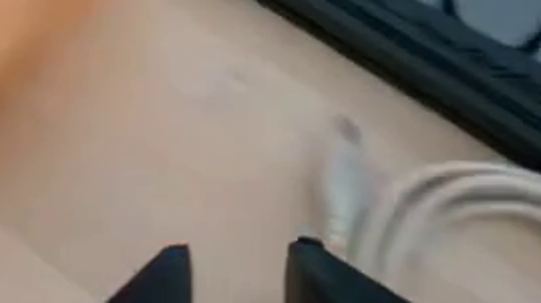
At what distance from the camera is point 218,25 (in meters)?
0.314

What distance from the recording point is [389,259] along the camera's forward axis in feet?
0.927

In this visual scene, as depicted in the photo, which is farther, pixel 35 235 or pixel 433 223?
pixel 433 223

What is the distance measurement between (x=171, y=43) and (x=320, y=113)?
77 mm

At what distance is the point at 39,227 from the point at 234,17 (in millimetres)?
137

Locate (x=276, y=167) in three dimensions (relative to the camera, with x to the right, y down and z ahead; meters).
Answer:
(0.001, 0.007, 0.291)

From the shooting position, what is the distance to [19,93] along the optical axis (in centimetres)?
28.3

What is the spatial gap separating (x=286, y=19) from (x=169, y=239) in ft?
0.408

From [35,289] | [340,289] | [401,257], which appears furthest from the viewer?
[401,257]

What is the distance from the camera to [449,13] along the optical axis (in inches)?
55.66

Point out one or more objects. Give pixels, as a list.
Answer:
- coiled beige USB cable (531, 263)

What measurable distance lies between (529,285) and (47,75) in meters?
0.229

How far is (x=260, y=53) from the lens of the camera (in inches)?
12.29

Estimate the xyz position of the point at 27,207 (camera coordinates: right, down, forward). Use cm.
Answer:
(-10.3, 2.4, 26.3)

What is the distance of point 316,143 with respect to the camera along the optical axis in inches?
11.77

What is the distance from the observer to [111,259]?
26.1cm

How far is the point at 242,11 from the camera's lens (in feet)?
1.049

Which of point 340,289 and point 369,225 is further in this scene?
point 369,225
